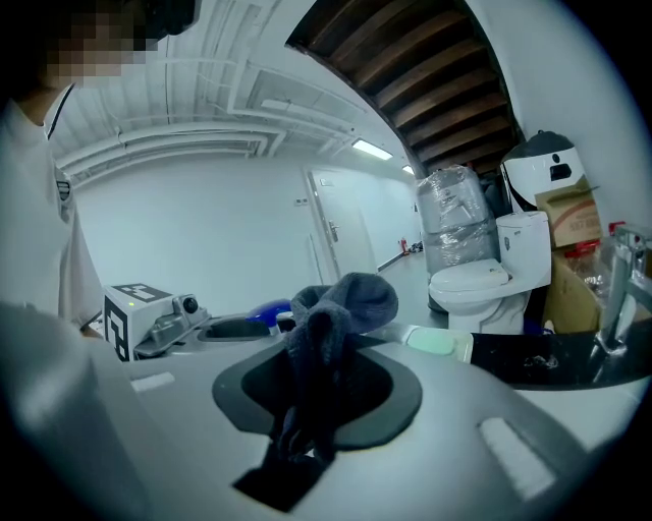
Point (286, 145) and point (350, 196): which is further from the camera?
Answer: I think point (350, 196).
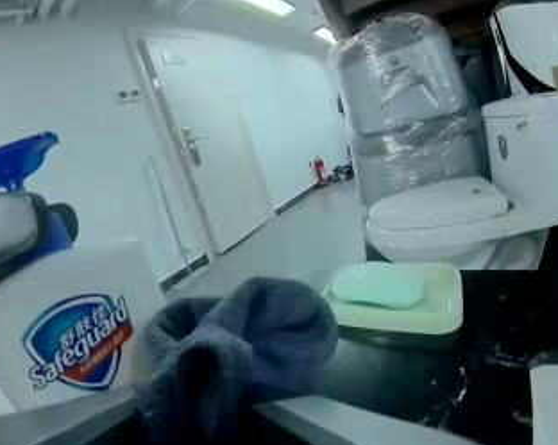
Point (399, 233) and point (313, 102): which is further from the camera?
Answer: I think point (313, 102).
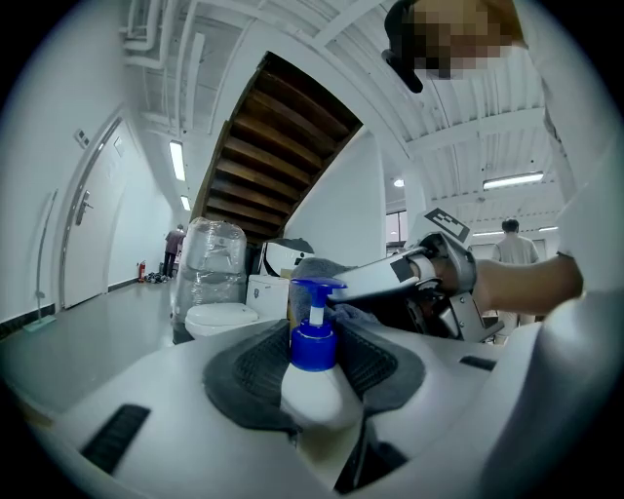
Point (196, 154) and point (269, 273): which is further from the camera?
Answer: I think point (196, 154).
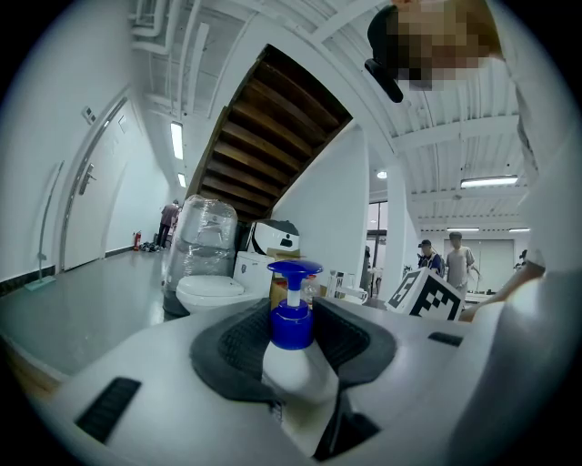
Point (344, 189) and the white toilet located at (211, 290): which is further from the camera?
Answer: I think point (344, 189).
